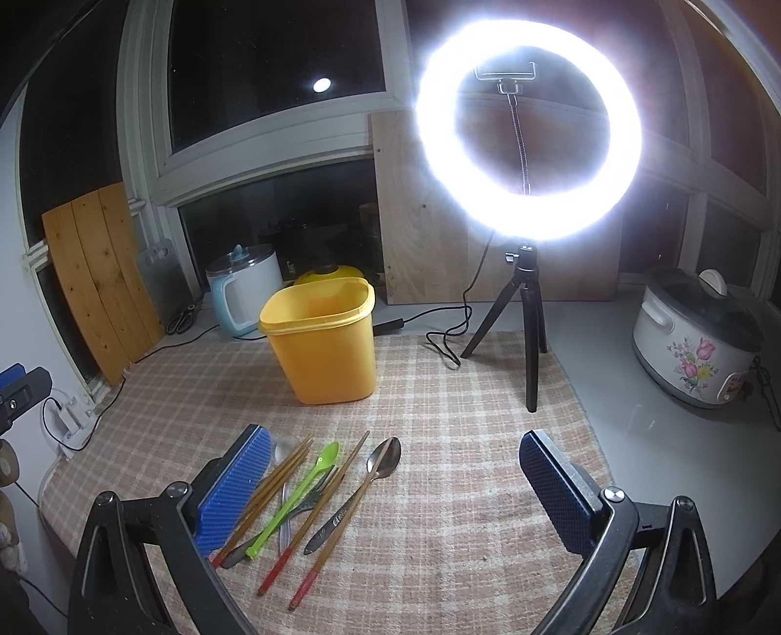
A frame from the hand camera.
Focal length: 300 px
Input: how wide would u say the yellow plastic bin is
Give it in centimeters.
Output: about 12.6 centimeters
Input: Between the yellow plastic bin seen at (316,325) and the tripod seen at (524,279), how far is it? Give it in centimeters.
Output: about 25.6 centimeters
